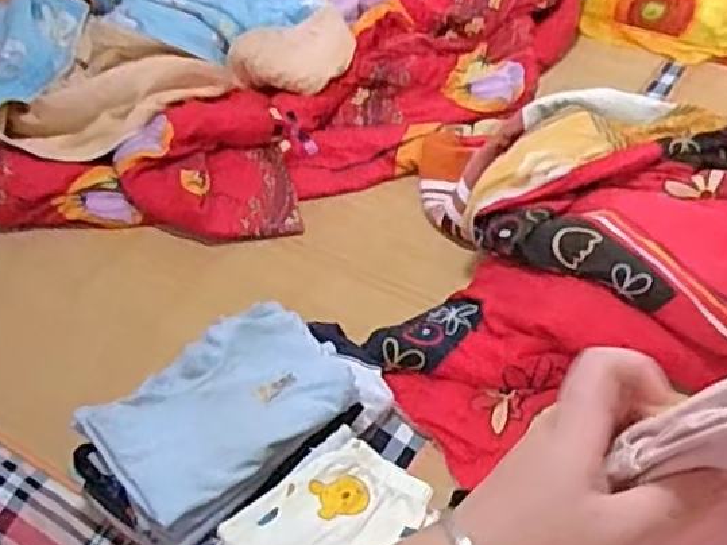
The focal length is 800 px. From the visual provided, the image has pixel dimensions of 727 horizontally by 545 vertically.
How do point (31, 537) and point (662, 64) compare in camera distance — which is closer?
point (31, 537)

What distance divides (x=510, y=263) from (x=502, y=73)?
53.5 centimetres

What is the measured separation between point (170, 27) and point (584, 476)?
1306mm

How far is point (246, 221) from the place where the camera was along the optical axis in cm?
135.3

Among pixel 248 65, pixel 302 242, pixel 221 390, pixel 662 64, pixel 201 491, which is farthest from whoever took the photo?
pixel 662 64

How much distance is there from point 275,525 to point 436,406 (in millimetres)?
349

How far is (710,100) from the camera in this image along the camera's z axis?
167.5 centimetres

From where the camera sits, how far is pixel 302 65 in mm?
1505

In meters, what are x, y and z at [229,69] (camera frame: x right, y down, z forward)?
(-0.233, -0.339, 1.479)

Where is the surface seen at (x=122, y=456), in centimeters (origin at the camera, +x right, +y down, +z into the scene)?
(-27.2, 20.9, 87.3)

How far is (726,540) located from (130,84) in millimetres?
1266

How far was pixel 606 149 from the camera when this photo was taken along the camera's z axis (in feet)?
3.965

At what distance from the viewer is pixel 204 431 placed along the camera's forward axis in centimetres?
91.5

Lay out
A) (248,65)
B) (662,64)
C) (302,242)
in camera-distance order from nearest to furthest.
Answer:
(302,242)
(248,65)
(662,64)

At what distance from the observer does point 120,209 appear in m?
1.365

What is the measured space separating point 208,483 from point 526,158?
0.662 m

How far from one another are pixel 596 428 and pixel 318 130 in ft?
3.953

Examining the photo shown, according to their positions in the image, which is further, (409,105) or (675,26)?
(675,26)

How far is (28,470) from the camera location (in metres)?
1.029

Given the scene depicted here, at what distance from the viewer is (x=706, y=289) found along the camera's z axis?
3.416 feet

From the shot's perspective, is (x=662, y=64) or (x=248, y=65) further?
(x=662, y=64)

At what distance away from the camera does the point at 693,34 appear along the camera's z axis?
1772 mm

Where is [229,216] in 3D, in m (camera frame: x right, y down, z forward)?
(-0.221, -0.083, 1.355)
